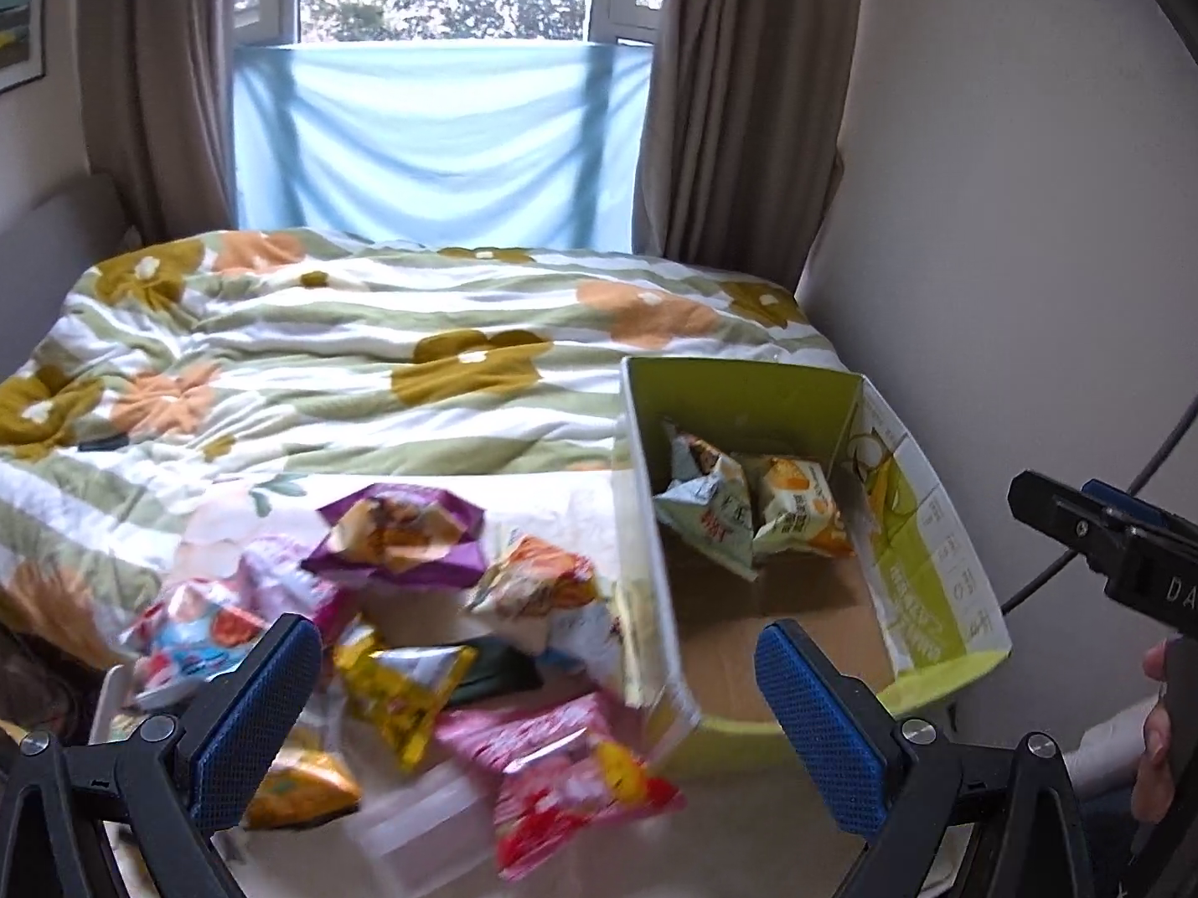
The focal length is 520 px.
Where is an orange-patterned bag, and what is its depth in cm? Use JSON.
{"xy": [542, 590], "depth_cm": 33.2}
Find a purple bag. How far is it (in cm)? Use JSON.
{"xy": [400, 540], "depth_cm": 37.5}
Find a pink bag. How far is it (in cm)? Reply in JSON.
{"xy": [571, 775], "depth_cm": 25.9}
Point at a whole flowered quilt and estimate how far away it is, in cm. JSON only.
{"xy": [374, 364], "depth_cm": 97.1}
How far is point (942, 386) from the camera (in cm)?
81.6
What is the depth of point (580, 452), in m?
0.825
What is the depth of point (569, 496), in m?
0.516
